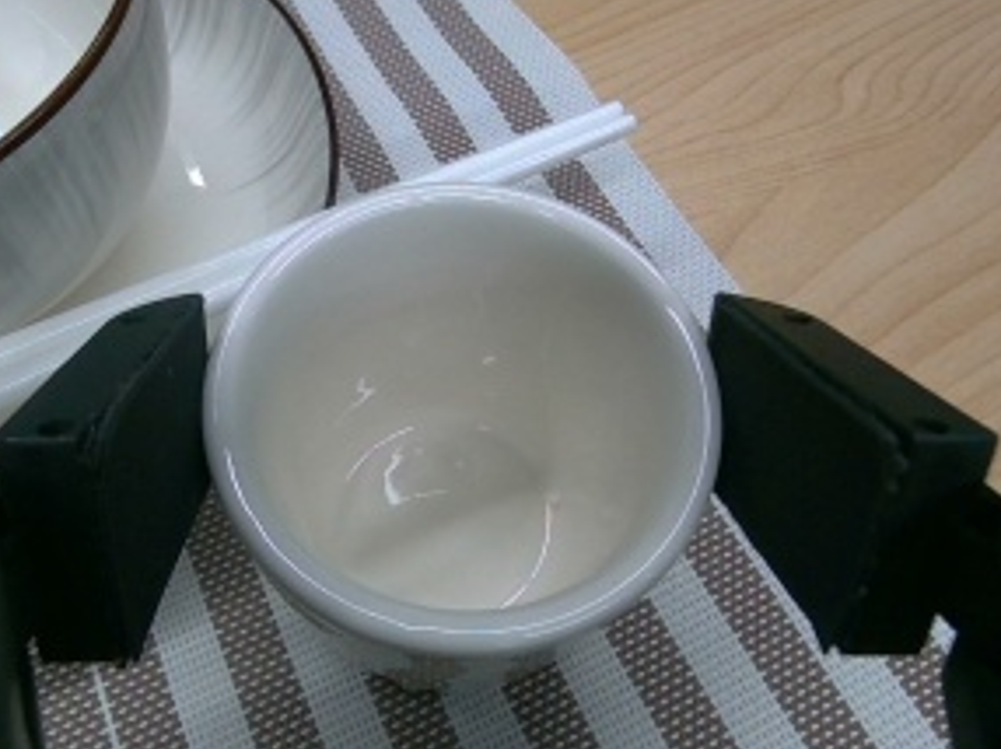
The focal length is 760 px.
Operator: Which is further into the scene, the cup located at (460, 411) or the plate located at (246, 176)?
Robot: plate
